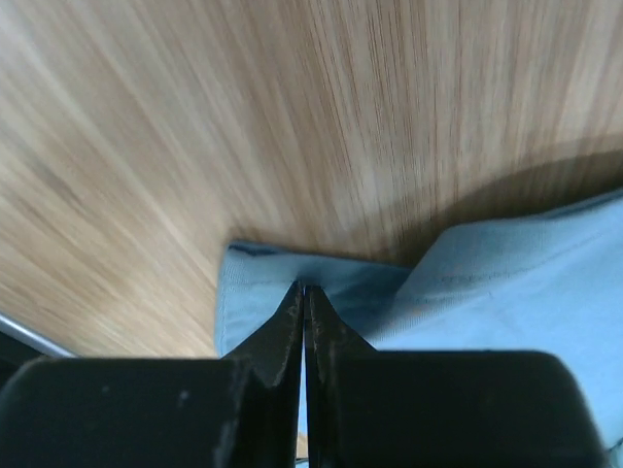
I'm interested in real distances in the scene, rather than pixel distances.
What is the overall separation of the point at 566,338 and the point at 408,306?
0.099 meters

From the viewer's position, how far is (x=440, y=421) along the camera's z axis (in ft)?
0.101

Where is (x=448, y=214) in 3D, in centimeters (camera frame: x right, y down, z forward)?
(4.2, -0.6, 12.5)

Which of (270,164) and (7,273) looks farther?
(7,273)

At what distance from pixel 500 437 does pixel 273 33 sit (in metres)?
0.080

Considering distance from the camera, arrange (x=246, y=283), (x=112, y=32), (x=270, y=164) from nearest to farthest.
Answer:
(x=112, y=32) < (x=270, y=164) < (x=246, y=283)

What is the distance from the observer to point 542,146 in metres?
0.104

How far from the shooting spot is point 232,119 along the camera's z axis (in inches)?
3.86

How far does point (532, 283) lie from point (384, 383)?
14.1 centimetres

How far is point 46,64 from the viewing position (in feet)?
0.286

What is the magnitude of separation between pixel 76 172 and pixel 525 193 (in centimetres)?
12.8

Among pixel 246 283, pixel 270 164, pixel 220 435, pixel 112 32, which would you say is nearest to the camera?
pixel 220 435

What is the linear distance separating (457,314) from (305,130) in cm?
10.5

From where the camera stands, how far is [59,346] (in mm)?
201

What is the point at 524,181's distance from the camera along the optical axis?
4.47 inches

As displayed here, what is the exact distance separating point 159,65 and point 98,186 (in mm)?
45

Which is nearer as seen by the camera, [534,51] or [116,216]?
[534,51]

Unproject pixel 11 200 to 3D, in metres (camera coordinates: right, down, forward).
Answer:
(-0.089, -0.010, 0.120)

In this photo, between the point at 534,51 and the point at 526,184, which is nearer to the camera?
the point at 534,51

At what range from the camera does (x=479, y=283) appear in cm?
13.2

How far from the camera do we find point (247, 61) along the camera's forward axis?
3.42 inches

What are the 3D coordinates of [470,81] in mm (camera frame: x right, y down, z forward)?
(36, -34, 90)

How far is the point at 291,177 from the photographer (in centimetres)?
11.3
